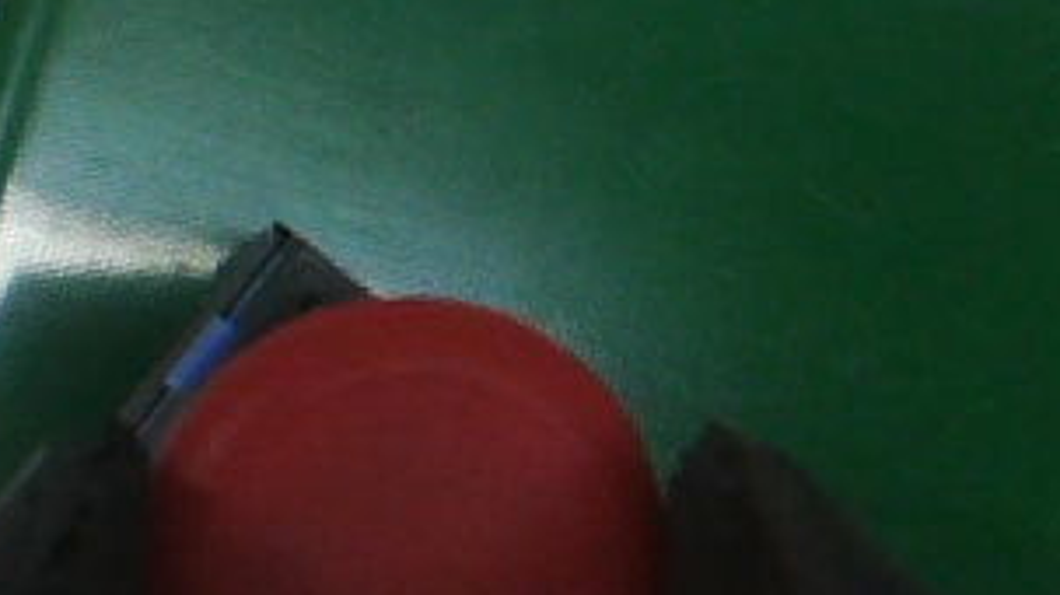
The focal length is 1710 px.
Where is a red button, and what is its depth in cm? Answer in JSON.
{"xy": [411, 540], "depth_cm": 12.3}
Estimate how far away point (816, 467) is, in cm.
21.8
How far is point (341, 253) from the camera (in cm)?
21.1
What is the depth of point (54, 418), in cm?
20.3
